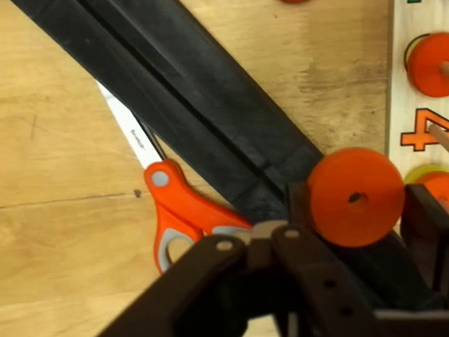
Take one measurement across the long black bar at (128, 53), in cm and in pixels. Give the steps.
Physical size ≈ 6.5 cm
Opposite edges: (101, 83), (178, 0)
Size in pixels = √((178 − 101)² + (83 − 0)²) = 113 px
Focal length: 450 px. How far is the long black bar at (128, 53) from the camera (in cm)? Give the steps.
Distance = focal length × physical size ÷ size in pixels = 450 × 6.5 ÷ 113 = 25.9 cm
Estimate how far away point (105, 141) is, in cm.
29.2
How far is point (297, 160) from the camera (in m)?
0.28
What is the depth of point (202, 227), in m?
0.31
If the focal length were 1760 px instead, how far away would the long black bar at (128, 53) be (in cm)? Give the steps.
Distance = focal length × physical size ÷ size in pixels = 1760 × 6.5 ÷ 113 = 101.2 cm
